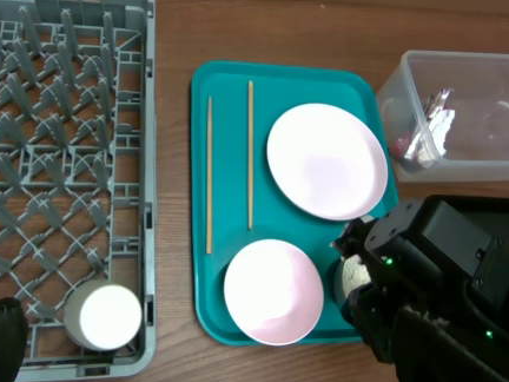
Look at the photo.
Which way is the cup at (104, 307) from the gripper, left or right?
left
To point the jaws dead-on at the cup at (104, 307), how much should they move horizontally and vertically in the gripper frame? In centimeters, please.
9.7 left / 18.2 down
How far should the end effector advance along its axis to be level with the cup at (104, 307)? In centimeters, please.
19.3
